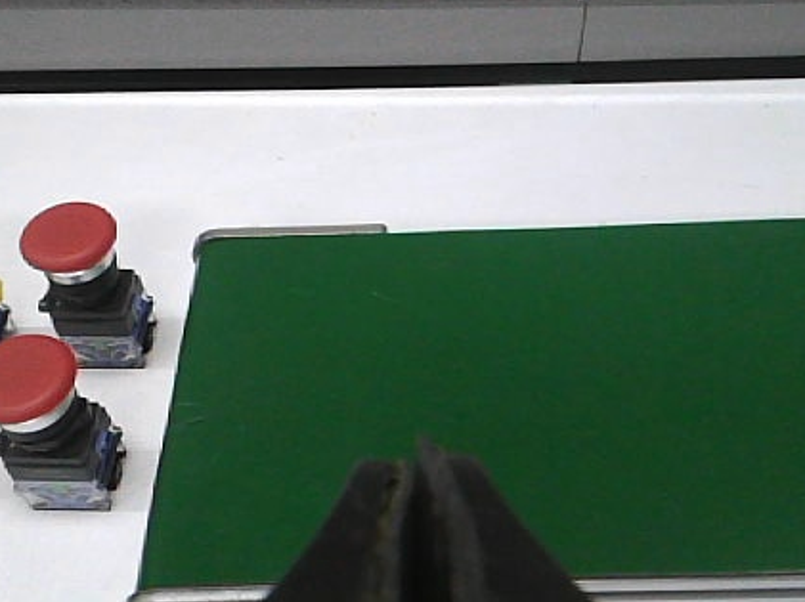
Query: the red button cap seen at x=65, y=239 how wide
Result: 3.7cm.
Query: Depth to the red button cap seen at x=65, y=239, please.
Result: 37.7cm.
